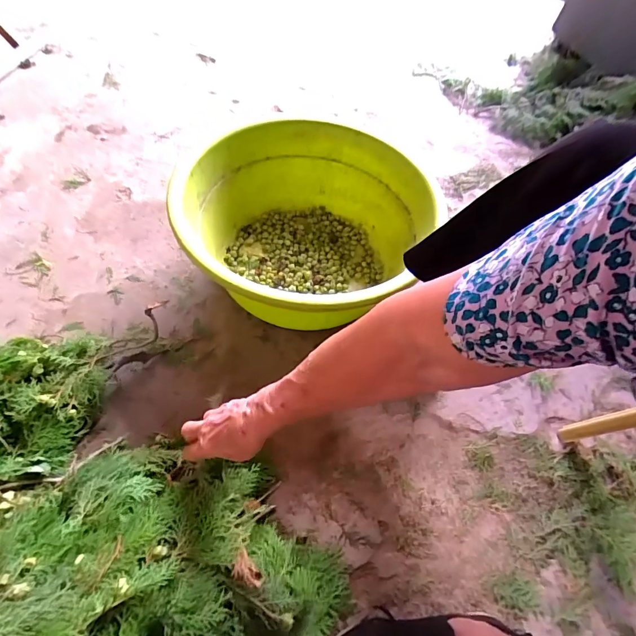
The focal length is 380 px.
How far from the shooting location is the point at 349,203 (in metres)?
0.84

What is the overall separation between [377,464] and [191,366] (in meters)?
0.34

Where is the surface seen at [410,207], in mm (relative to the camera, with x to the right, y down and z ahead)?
(174, -207, 713)

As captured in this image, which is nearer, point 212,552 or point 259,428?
point 259,428

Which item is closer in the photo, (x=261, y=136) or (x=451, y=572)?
(x=451, y=572)

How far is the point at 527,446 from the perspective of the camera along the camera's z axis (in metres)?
0.63

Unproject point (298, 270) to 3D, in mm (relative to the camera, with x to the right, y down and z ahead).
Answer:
(-39, -96, 766)

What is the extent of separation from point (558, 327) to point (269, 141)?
679mm

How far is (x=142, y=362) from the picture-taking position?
0.65m

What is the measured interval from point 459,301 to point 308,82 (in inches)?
42.65

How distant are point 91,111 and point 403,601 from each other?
1256mm

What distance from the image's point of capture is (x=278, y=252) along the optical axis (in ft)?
2.57

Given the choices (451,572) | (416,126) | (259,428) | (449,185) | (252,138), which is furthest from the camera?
(416,126)

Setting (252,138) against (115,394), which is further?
(252,138)

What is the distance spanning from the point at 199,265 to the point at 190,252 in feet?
0.08

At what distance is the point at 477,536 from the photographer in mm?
565

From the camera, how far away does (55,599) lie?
1.195 ft

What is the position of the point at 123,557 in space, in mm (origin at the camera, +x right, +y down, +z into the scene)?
(-201, 248, 394)

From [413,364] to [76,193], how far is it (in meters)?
0.87

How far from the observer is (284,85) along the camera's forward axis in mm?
1097

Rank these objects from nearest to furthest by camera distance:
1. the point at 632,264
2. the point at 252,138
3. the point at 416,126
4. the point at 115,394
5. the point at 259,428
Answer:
the point at 632,264 < the point at 259,428 < the point at 115,394 < the point at 252,138 < the point at 416,126

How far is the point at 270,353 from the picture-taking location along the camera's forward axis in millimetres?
679

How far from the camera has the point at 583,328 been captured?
200 mm
